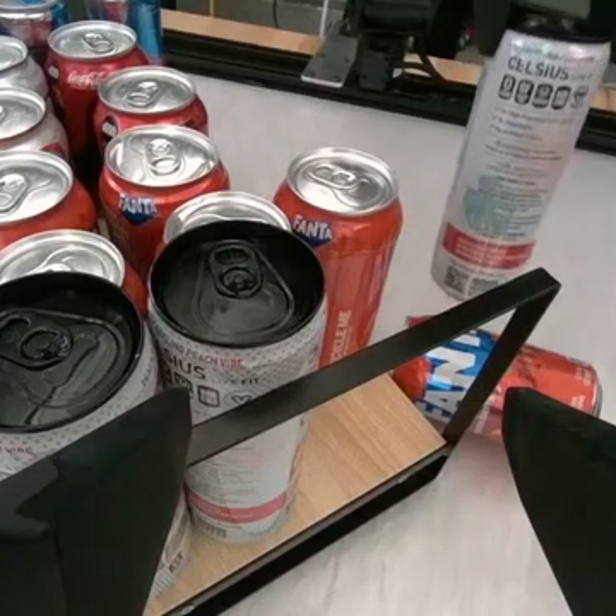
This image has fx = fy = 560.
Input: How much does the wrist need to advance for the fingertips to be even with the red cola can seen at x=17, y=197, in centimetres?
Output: Still 14.6 cm.
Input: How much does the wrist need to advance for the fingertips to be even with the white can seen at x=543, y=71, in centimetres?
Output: Still 18.3 cm.
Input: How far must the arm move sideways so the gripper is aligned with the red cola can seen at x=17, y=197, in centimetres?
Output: Best guess: 13.0 cm left.
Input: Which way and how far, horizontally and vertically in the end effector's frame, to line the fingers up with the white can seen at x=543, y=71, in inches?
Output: Aligning the claw with the white can seen at x=543, y=71 in the tool frame takes 4.2 in right and 2.9 in up.
